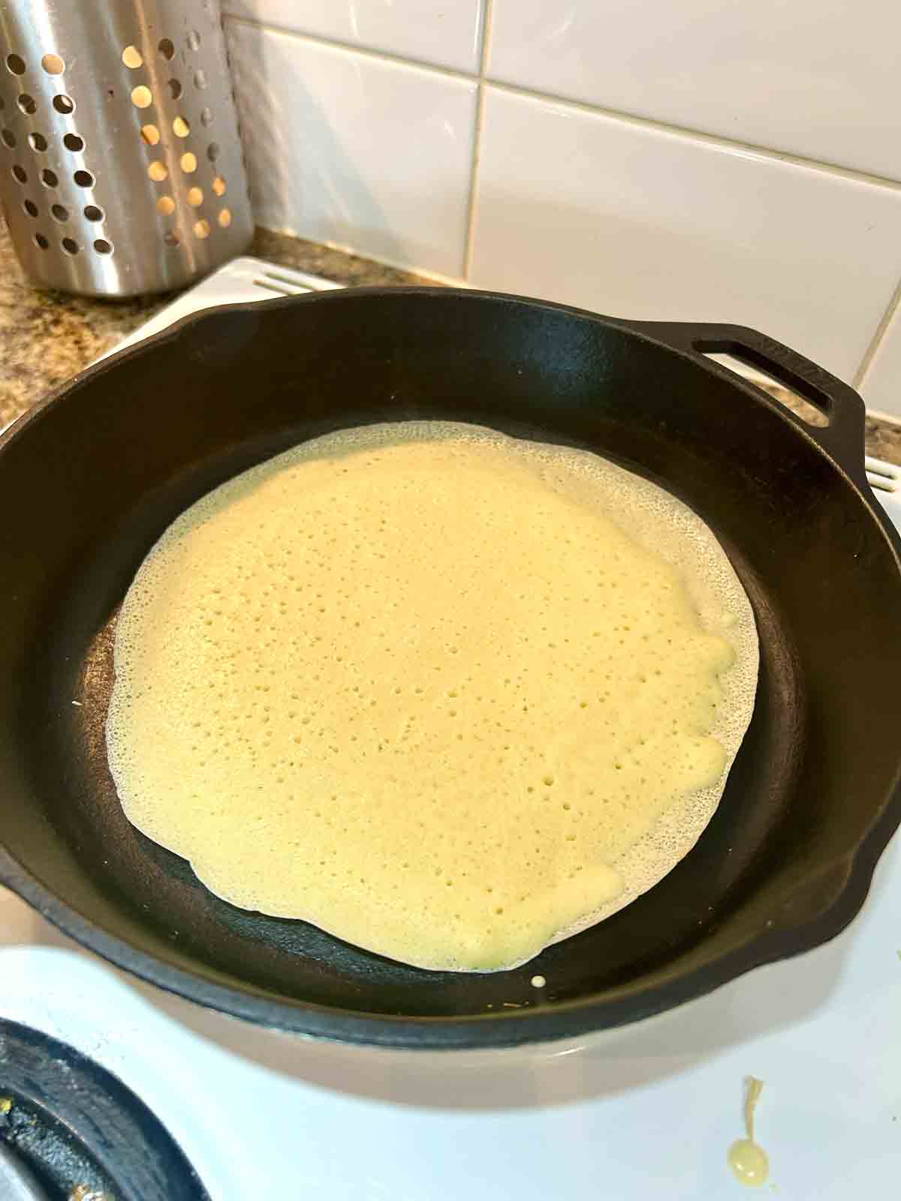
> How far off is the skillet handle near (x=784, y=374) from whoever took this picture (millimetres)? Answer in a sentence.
From the lens, the skillet handle near (x=784, y=374) is about 470 mm away.
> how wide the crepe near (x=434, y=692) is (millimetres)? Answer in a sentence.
The real-world width of the crepe near (x=434, y=692) is close to 218 mm.
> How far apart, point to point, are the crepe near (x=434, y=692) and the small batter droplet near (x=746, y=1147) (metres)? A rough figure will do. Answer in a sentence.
The distance separating the crepe near (x=434, y=692) and the small batter droplet near (x=746, y=1147) is roughly 0.17 m.
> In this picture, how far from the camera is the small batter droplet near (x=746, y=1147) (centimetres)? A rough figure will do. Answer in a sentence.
The distance between the lens and the small batter droplet near (x=746, y=1147) is 37 cm.
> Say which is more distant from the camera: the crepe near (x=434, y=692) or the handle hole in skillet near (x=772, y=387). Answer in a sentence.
Between the crepe near (x=434, y=692) and the handle hole in skillet near (x=772, y=387), the one lying at greater depth is the handle hole in skillet.
